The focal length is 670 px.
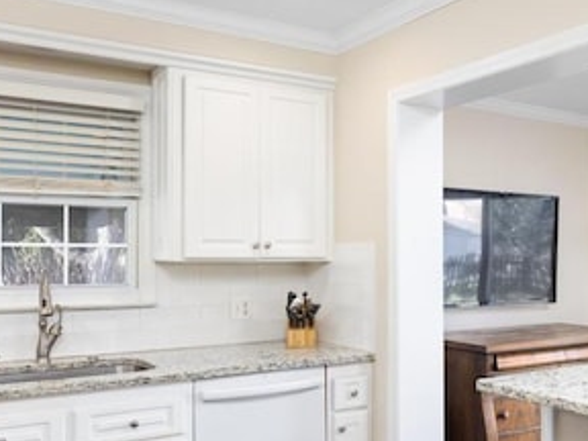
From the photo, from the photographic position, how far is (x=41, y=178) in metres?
3.27

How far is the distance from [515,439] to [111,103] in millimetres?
2940

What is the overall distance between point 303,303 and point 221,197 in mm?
734

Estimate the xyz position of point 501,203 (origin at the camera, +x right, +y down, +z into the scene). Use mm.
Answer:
(1478, -119, 4693)

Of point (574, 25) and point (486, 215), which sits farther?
point (486, 215)

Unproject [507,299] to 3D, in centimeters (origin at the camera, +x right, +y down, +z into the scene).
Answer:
(152, 56, 465)

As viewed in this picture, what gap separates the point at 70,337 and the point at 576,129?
403 cm

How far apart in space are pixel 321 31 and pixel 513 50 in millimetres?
1257

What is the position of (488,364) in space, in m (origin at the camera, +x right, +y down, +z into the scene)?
(1.12, 0.82, 3.73)

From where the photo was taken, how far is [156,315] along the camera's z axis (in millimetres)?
3449

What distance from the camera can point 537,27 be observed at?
248cm

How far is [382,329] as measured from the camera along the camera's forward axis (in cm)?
323

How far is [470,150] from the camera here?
4630 mm

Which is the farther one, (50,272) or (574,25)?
(50,272)

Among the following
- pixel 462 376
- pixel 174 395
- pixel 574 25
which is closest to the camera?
pixel 574 25

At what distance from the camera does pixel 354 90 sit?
354 centimetres

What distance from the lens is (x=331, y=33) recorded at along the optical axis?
11.8 ft

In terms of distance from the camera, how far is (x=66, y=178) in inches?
131

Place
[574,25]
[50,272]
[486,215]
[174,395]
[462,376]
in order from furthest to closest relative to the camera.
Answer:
1. [486,215]
2. [462,376]
3. [50,272]
4. [174,395]
5. [574,25]

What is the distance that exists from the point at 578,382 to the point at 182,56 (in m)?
2.28

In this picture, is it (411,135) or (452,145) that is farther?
(452,145)

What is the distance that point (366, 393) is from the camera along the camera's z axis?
3.27 metres

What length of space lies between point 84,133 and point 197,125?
1.84 feet
